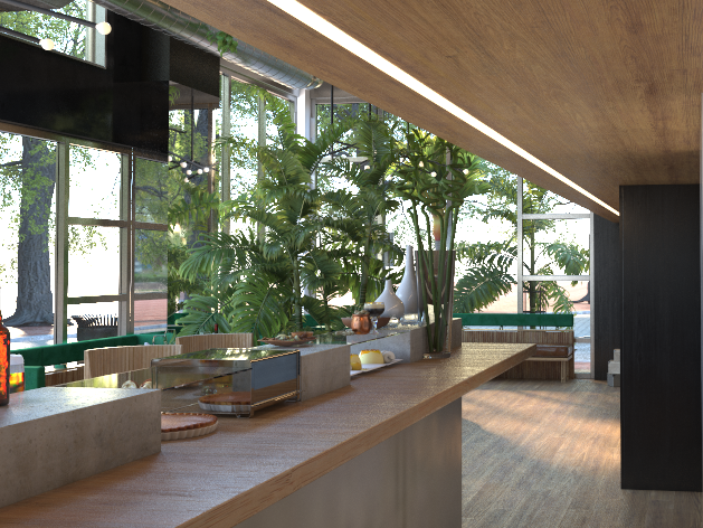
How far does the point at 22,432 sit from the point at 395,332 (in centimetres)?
249

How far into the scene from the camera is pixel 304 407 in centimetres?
324

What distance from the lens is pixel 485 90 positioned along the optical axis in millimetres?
2949

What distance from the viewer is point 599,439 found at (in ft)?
27.2

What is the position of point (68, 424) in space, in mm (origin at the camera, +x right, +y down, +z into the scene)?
(-577, 332, 2213)

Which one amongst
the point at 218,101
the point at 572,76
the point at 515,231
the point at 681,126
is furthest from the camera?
the point at 515,231

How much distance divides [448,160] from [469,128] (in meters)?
9.59

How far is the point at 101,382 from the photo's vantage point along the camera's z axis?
9.00 feet

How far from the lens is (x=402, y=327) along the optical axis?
4808 mm

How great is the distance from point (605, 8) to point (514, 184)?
11234 mm

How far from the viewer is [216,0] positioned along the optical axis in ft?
6.63

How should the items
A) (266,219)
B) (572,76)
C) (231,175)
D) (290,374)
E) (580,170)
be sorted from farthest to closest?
(231,175)
(266,219)
(580,170)
(290,374)
(572,76)

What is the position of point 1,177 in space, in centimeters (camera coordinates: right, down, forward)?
(-273, -70, 843)

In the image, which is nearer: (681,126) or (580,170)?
(681,126)

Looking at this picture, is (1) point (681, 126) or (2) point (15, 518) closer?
(2) point (15, 518)

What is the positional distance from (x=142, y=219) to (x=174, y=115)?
1.05 metres

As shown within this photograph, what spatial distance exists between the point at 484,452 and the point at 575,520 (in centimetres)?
219

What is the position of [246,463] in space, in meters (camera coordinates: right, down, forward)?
(-0.23, 0.45, 2.36)

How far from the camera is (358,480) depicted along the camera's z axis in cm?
392

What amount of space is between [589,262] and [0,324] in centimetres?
1109

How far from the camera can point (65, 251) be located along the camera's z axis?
29.9 ft

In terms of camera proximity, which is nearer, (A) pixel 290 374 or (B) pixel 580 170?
(A) pixel 290 374

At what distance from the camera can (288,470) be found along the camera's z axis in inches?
89.4
